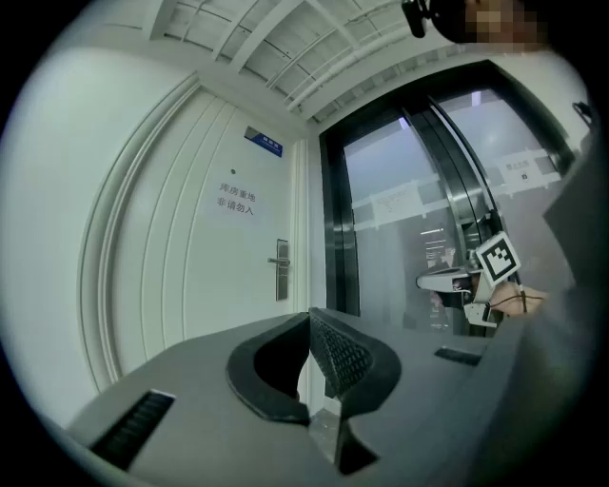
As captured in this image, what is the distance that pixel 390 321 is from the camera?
74.5cm

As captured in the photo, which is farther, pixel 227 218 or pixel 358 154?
pixel 358 154

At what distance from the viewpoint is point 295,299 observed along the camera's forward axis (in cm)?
76.5

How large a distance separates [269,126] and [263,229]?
32.53 inches

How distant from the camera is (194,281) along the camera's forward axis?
0.475 metres

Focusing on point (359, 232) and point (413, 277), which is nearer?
point (413, 277)

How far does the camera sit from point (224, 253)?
0.584m

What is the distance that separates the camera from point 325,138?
51.12 inches

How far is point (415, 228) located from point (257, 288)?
0.962 m

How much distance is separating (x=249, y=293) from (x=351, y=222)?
84.9cm

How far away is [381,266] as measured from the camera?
0.864m

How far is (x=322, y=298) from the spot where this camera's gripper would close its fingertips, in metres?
0.874

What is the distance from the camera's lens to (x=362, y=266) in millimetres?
952

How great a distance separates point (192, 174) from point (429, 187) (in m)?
1.316

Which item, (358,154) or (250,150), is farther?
(358,154)

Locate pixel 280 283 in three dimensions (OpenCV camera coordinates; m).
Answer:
(-0.143, 0.231, 0.748)

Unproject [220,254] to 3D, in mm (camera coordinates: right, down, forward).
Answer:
(-379, 58, 571)

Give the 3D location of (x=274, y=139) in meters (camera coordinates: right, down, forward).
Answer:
(-0.239, -0.756, 0.916)

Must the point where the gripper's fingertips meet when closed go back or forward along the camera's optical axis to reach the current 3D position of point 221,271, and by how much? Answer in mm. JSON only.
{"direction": "forward", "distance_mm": 449}

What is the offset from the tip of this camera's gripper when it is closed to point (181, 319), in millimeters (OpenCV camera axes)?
(-489, 246, 294)

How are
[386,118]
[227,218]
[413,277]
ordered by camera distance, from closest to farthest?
[227,218] → [413,277] → [386,118]

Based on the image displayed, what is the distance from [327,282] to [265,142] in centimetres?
107.4

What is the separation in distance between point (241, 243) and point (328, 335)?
65.7cm

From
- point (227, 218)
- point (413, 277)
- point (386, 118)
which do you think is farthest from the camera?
point (386, 118)

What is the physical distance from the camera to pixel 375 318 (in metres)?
0.813

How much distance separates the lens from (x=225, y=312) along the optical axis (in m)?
0.531

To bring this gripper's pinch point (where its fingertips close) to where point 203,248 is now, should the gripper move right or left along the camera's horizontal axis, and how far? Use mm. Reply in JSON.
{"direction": "left", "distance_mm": 440}
